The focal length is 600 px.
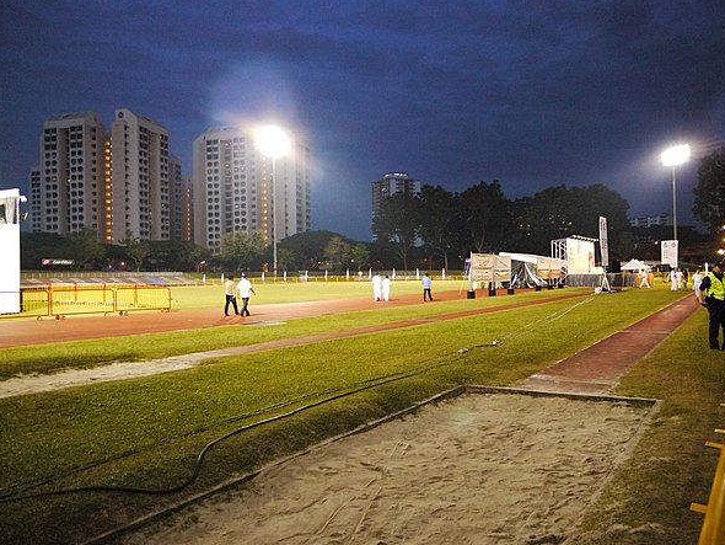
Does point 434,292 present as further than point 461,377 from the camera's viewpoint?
Yes

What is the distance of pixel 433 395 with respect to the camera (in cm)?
878

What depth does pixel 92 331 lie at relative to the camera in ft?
60.7

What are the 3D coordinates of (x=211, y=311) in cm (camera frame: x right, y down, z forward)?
(-666, 174, 2671)

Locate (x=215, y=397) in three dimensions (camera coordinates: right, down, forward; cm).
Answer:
(-205, 175, 842)

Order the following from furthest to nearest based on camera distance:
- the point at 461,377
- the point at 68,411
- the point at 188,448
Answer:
the point at 461,377 > the point at 68,411 > the point at 188,448

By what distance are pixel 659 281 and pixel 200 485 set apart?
62758 millimetres

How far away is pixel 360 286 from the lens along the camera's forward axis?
6144 centimetres

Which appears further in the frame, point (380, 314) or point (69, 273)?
point (69, 273)

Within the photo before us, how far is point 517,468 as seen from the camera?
5.77 metres

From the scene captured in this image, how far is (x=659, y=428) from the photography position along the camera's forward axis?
6.84 m

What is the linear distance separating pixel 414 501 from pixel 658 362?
8280mm

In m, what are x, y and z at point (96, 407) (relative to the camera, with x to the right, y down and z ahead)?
(-3.44, 1.75, 7.81)

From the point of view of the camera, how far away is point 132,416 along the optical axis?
24.3ft

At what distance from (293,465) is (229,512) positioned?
112 centimetres

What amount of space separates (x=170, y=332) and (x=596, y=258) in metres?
71.3

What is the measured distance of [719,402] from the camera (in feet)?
26.1

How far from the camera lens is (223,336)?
52.8 feet

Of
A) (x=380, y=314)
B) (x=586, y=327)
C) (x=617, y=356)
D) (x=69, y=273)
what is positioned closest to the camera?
(x=617, y=356)

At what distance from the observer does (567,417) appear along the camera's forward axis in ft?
25.3

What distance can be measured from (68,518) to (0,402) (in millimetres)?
4438

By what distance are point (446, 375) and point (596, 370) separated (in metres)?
2.84

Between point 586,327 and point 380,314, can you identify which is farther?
point 380,314
